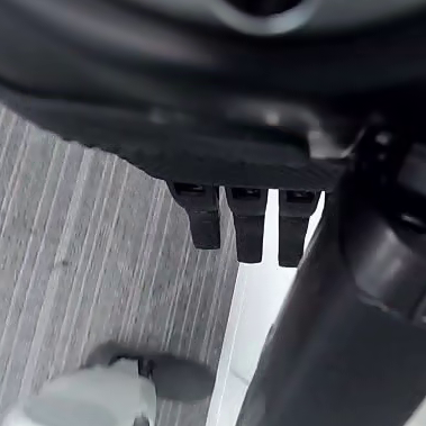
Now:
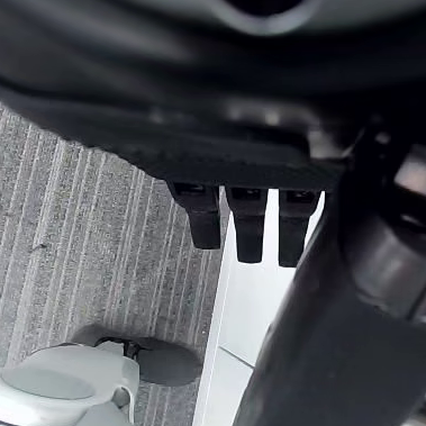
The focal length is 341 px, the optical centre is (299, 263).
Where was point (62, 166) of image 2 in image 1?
[86, 184]
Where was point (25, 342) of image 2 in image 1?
[42, 357]
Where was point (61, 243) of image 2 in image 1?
[81, 260]
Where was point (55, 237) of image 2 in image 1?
[76, 254]
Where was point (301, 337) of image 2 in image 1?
on the gripper
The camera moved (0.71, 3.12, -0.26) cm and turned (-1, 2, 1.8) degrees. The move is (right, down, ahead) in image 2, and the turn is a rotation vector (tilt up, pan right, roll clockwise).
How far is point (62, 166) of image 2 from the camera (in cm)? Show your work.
Same point in image 1: (86, 184)
Lens distortion: small
With the camera's turn undone = (86, 184) rotated by (1, -2, -1.8) degrees = (66, 183)
Shift in y = 183 - 166 = 17 px
Pixels from centre = 183 - 263 = -80 px
Depth = (focal length * move down - pixels from centre * move ahead) / shift = (341 * 3.12 - (-80) * (-0.26)) / 17 = (1063.92 - 20.8) / 17 = 1043.12 / 17 = 61.4 cm
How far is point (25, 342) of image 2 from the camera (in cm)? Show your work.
Same point in image 1: (42, 357)
Lens distortion: small
With the camera's turn undone = (42, 357) rotated by (1, -2, -1.8) degrees = (27, 361)
Shift in y = 361 - 342 = 19 px
Pixels from centre = 361 - 263 = 98 px
Depth = (focal length * move down - pixels from centre * move ahead) / shift = (341 * 3.12 - 98 * (-0.26)) / 19 = (1063.92 - (-25.48)) / 19 = 1089.4 / 19 = 57.3 cm
